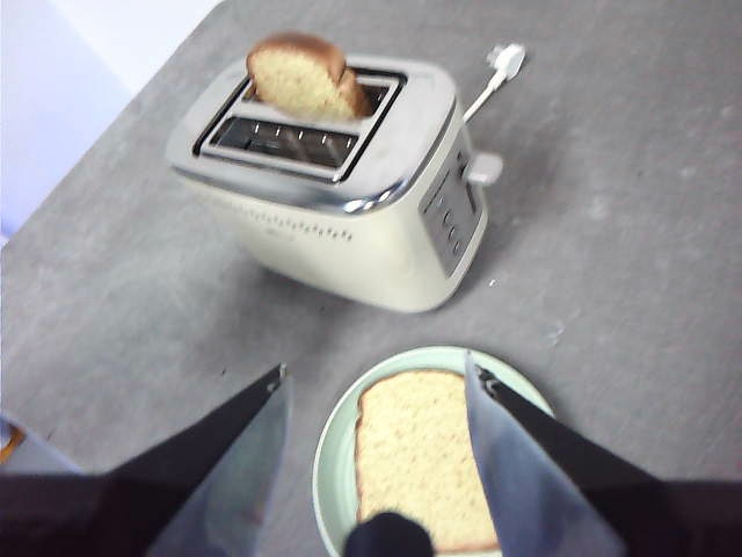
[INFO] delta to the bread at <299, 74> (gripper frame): 6.5 cm left, 7.1 cm up and 34.2 cm forward
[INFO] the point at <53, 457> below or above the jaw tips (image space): below
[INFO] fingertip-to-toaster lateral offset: 1.0 cm left
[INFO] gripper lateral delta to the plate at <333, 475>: 0.7 cm left
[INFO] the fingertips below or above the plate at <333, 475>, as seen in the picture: above
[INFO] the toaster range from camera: 36.2 cm
